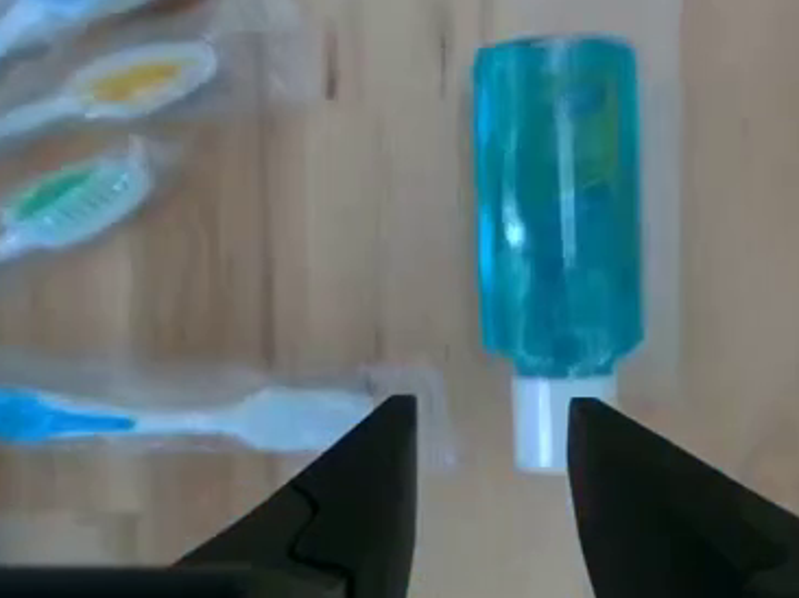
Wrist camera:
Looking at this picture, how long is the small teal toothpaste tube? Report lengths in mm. 90 millimetres
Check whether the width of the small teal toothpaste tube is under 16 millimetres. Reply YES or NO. NO
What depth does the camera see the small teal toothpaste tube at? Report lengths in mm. 144 millimetres
